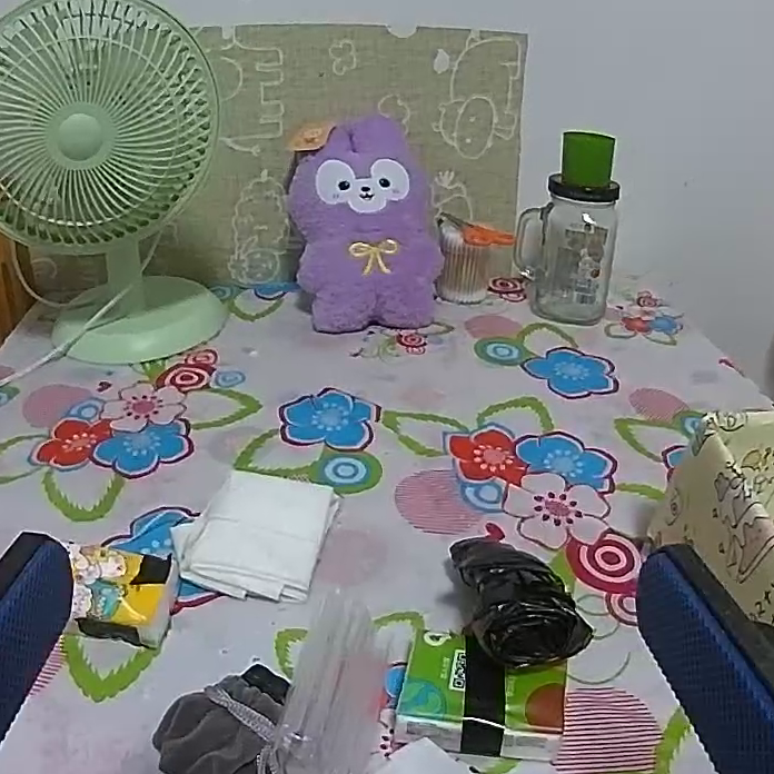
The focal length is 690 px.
Operator: After a quarter turn to the right, which edge would the jar at 578,249 be closer to, the bottom or top?
Robot: bottom
Operator: To move the view from the jar at 578,249 over to the purple plush at 367,238, should the frame pan right or left?
Robot: left
Operator: If the image is turned a quarter turn clockwise, does the tissue pack at 484,701 end up higher or lower than the grey pouch at 221,734?
Robot: lower
Operator: If this image were projected onto a see-through screen, is the green fan at 88,144 on the right or left for viewers on the projector's side?
Robot: left
Operator: Which way should the green fan at 88,144 slide to reach the farther side edge of the photo, left or right?
Robot: right
Operator: Cropping away the half of the image without the part of the white cloth at 260,534, which half would be kept, right or left?
Robot: left
